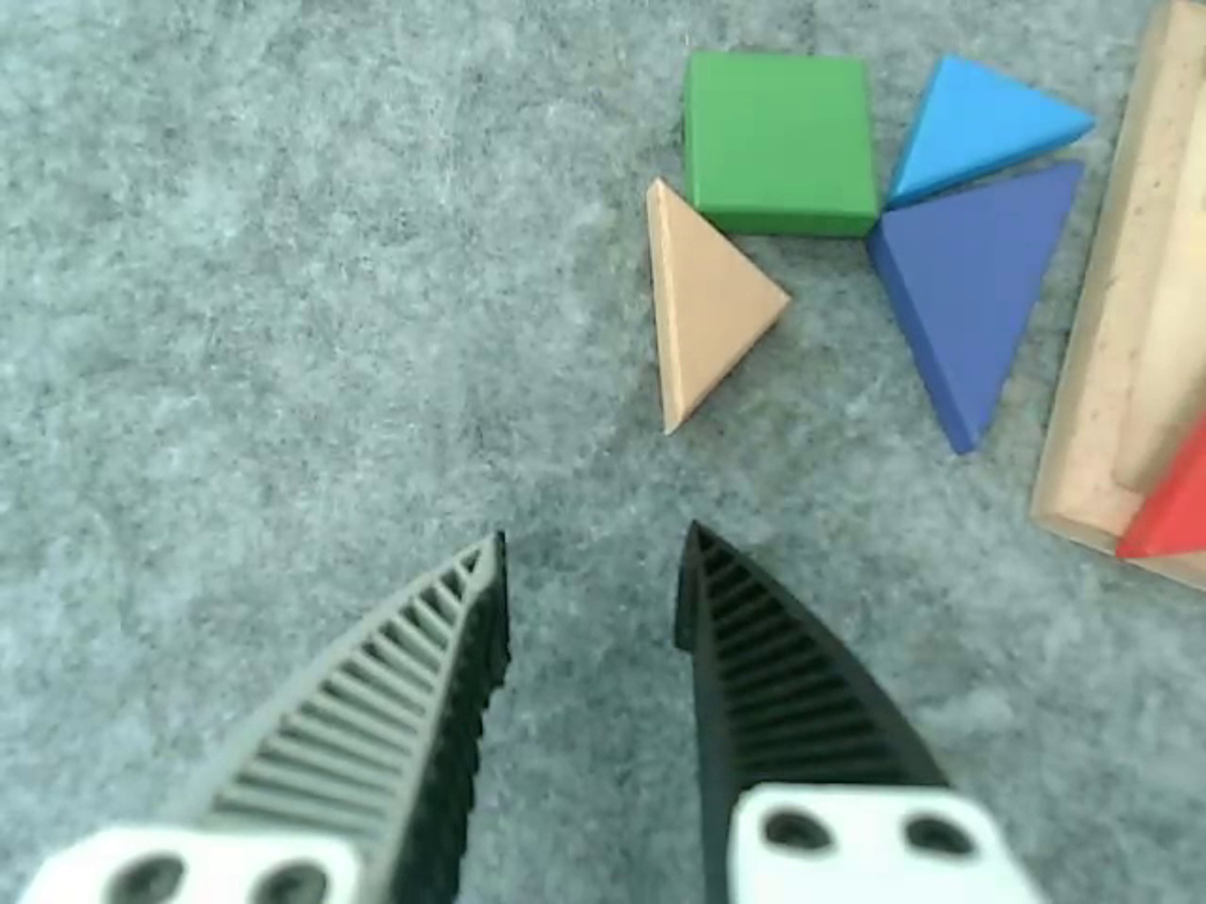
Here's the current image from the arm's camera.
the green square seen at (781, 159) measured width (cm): 3.5
